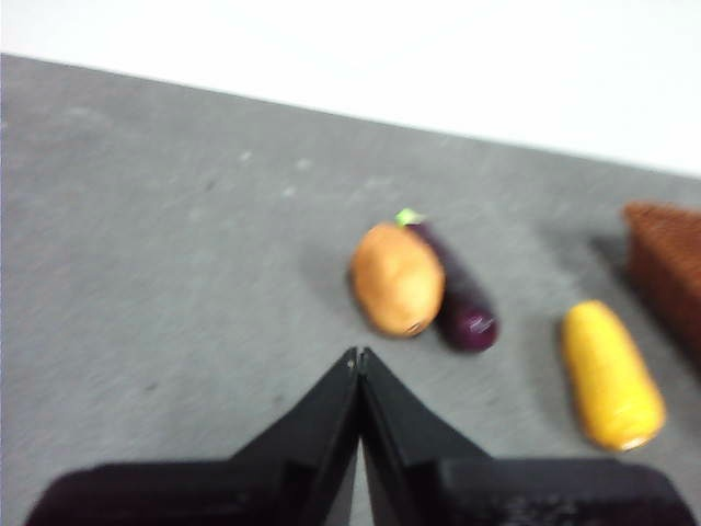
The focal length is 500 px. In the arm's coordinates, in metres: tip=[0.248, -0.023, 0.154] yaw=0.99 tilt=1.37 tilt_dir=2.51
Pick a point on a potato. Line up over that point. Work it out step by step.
Potato: pixel (397, 279)
Going straight down, the gripper lands: below the picture
Gap right in the picture: about 0.049 m
Gap up in the picture: about 0.190 m
Picture right, in the arm's axes = (cos(yaw), sin(yaw)) = (cos(0.99), sin(0.99)) = (0.549, 0.836)
Picture up, in the arm's axes = (-sin(yaw), cos(yaw)) = (-0.836, 0.549)
Move = gap right * picture right + gap up * picture up = 0.049 * (0.549, 0.836) + 0.190 * (-0.836, 0.549) = (-0.132, 0.145) m
New position = tip + move = (0.248, -0.023) + (-0.132, 0.145) = (0.116, 0.122) m
Length of the move = sqrt((-0.132)^2 + 0.145^2) = 0.196 m
Lined up to begin with (within 0.02 m)? 0.196 >= 0.02, so no
